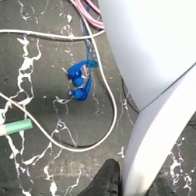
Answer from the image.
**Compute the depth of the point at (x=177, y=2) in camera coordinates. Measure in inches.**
Roughly 4.0 inches.

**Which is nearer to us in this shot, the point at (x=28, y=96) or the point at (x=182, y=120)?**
The point at (x=182, y=120).

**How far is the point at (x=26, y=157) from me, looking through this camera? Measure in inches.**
Roughly 16.9 inches.

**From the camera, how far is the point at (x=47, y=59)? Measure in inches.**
Roughly 16.9 inches.

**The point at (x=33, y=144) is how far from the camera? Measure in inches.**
Roughly 17.0 inches.

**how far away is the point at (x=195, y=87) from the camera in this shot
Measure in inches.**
Roughly 3.8 inches.

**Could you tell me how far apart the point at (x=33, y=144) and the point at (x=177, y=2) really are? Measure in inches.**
Roughly 14.0 inches.

